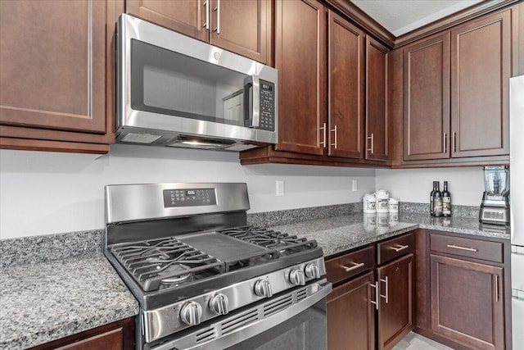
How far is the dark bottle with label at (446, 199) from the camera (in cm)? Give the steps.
Opposite edges: (446, 180), (447, 217)
True size ≈ 30.5 cm
Size in pixels = √((447 − 446)² + (217 − 180)²) = 37 px
Focal length ≈ 280 px
Distance from the camera = focal length × true size / size in pixels = 280 × 30.5 / 37 = 230.8 cm
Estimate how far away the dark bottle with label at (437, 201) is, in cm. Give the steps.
Opposite edges: (437, 181), (437, 216)
True size ≈ 30.4 cm
Size in pixels = 216 − 181 = 35 px
Distance from the camera = focal length × true size / size in pixels = 280 × 30.4 / 35 = 243.2 cm
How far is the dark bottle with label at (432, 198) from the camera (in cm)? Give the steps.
Opposite edges: (434, 181), (430, 215)
True size ≈ 30.2 cm
Size in pixels = √((434 − 430)² + (215 − 181)²) = 34 px
Distance from the camera = focal length × true size / size in pixels = 280 × 30.2 / 34 = 248.7 cm
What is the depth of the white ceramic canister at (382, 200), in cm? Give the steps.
Opposite edges: (381, 189), (383, 213)
True size ≈ 21.8 cm
Size in pixels = √((383 − 381)² + (213 − 189)²) = 24 px
Distance from the camera = focal length × true size / size in pixels = 280 × 21.8 / 24 = 254.3 cm
